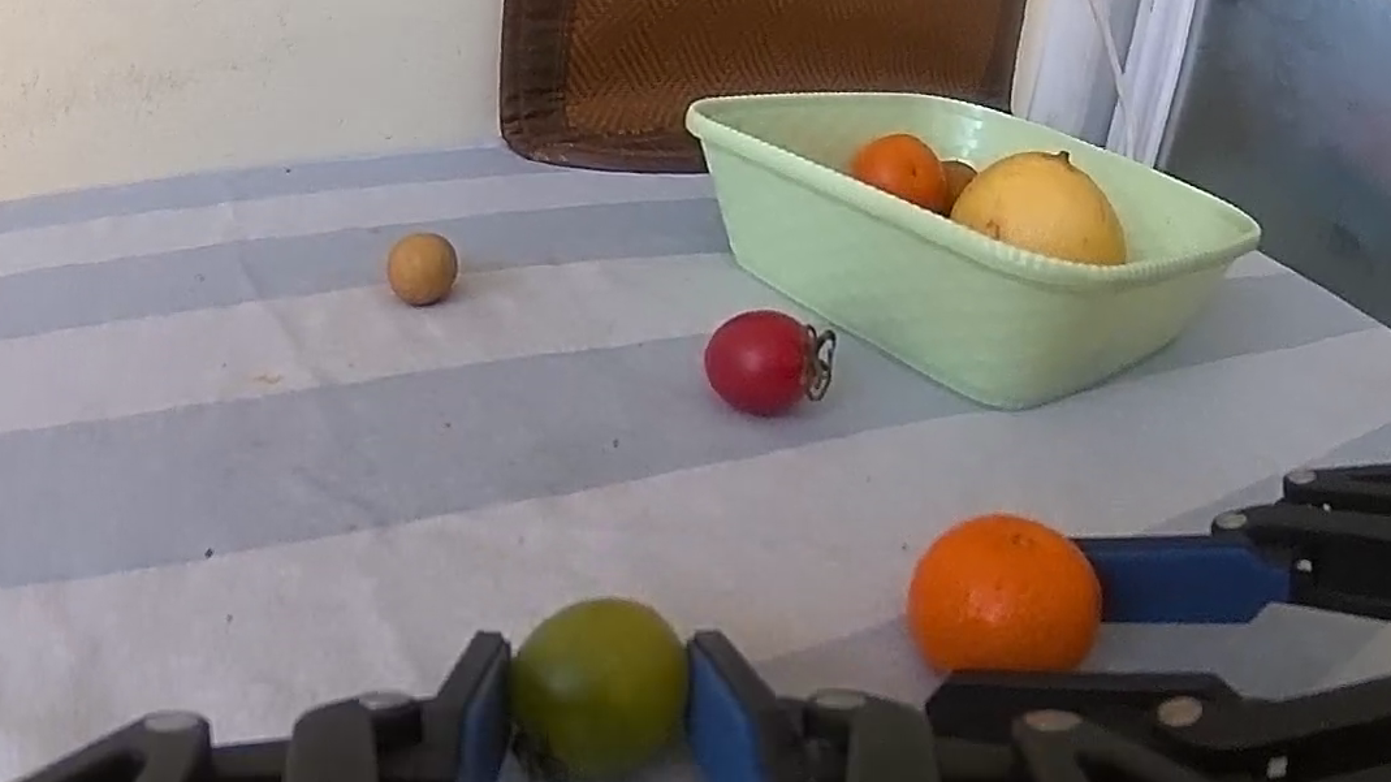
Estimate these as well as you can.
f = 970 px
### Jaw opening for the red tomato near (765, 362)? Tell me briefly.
Something like 34mm.

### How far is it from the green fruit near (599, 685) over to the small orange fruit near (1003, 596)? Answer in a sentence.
I get 78mm.

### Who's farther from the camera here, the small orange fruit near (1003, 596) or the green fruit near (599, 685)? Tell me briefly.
The small orange fruit, by depth.

